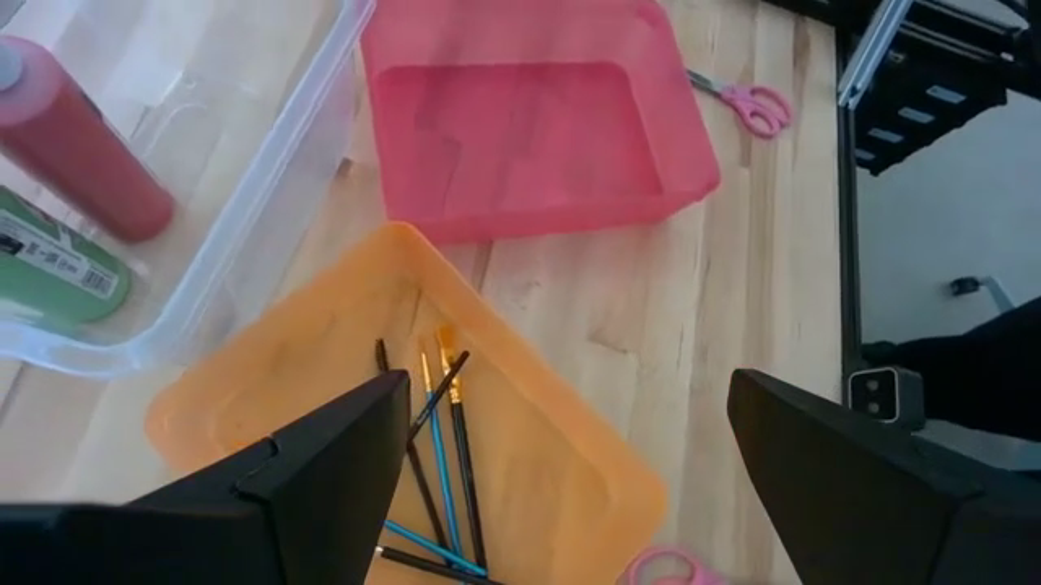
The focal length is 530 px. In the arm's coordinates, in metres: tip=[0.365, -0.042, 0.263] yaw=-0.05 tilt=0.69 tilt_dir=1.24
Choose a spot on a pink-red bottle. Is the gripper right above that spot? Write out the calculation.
Pink-red bottle: at (59, 140)
Where the gripper would land: (454, 443)
Gap right in the picture ≈ -0.207 m
Gap up in the picture ≈ 0.135 m
Picture right, in the arm's axes = (cos(yaw), sin(yaw)) = (cos(-0.05), sin(-0.05)) = (0.999, -0.050)
Picture up, in the arm's axes = (-sin(yaw), cos(yaw)) = (0.050, 0.999)
Move = gap right × picture right + gap up × picture up = -0.207 × (0.999, -0.050) + 0.135 × (0.050, 0.999) = (-0.200, 0.145) m
Target = tip + move = (0.365, -0.042) + (-0.200, 0.145) = (0.165, 0.103) m
Distance to move = √((-0.200)² + 0.145²) = 0.247 m
Lined up (within 0.02 m)? 0.247 ≥ 0.02, so no
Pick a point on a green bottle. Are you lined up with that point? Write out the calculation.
Green bottle: at (62, 277)
Where the gripper would land: (454, 443)
Gap right in the picture ≈ -0.220 m
Gap up in the picture ≈ 0.082 m
Picture right, in the arm's axes = (cos(yaw), sin(yaw)) = (cos(-0.05), sin(-0.05)) = (0.999, -0.050)
Picture up, in the arm's axes = (-sin(yaw), cos(yaw)) = (0.050, 0.999)
Move = gap right × picture right + gap up × picture up = -0.220 × (0.999, -0.050) + 0.082 × (0.050, 0.999) = (-0.216, 0.093) m
Target = tip + move = (0.365, -0.042) + (-0.216, 0.093) = (0.149, 0.051) m
Distance to move = √((-0.216)² + 0.093²) = 0.235 m
Lined up (within 0.02 m)? 0.235 ≥ 0.02, so no
